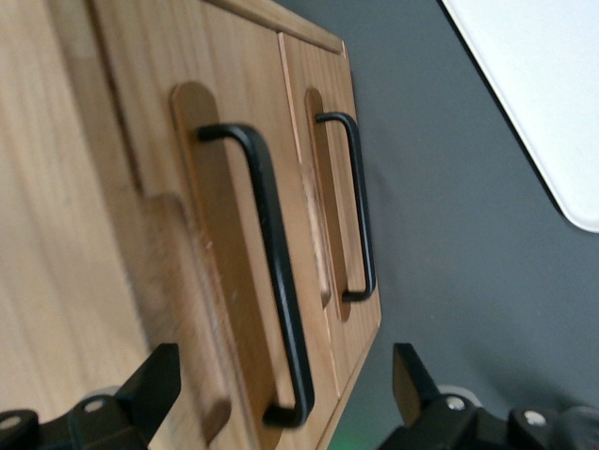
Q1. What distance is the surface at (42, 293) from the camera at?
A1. That's 15.0 cm.

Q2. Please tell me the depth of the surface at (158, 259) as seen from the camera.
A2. I'd estimate 15.4 cm.

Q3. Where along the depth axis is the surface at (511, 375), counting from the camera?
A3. That's 42.7 cm.

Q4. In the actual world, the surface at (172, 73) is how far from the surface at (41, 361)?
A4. They're about 14.2 cm apart.

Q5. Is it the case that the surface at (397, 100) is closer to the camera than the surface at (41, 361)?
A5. no

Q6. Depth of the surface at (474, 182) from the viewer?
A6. Around 38.6 cm.

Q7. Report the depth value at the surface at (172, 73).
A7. 16.6 cm from the camera.

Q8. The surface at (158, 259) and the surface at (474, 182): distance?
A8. Looks like 34.5 cm.

